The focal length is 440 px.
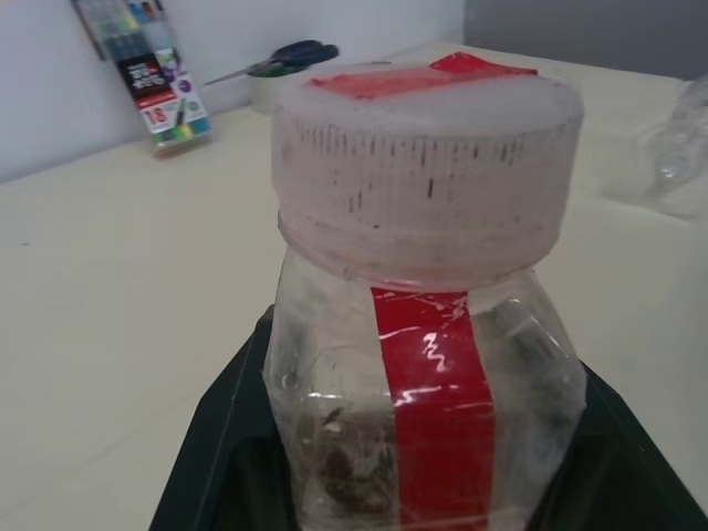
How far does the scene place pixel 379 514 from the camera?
0.205 ft

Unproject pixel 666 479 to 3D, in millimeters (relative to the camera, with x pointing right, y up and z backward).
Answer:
(43, -29, -60)

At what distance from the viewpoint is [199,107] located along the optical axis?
45.4cm

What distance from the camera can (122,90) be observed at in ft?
1.527

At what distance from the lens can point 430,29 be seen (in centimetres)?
73.6

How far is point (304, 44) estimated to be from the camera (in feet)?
1.839

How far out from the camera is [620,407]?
68 mm

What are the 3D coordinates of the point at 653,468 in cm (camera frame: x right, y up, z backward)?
(4.2, -2.8, -6.1)

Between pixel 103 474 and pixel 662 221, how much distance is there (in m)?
0.384

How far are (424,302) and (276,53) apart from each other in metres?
0.566

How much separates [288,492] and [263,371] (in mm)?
18

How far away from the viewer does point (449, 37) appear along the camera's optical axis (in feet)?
2.505

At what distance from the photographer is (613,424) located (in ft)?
0.212

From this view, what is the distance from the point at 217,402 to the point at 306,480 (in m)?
0.018

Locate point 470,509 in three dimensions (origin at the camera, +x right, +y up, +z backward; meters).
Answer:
(0.017, -0.036, -0.064)

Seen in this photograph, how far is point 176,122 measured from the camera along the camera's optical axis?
0.441 meters
